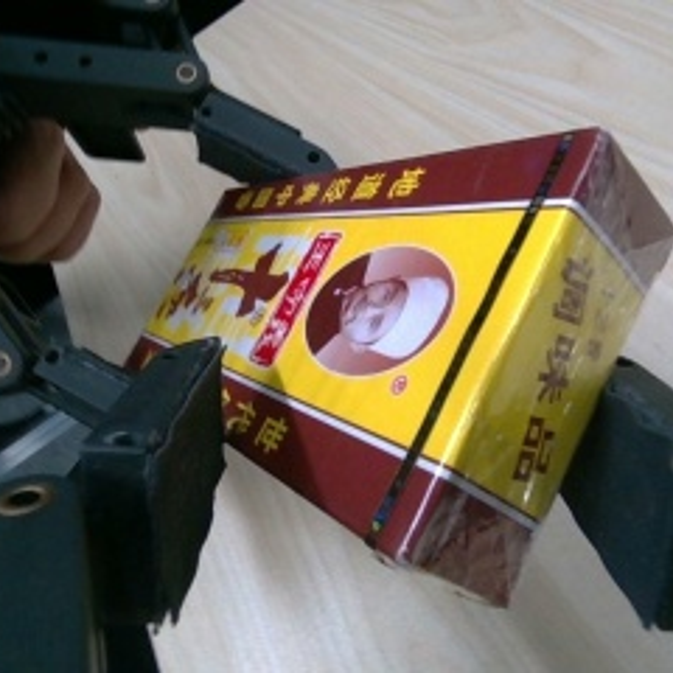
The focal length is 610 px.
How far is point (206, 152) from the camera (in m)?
0.154
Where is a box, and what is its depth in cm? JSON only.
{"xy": [416, 287], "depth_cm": 8.0}
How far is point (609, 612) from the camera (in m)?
0.143
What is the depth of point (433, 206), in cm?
8.4
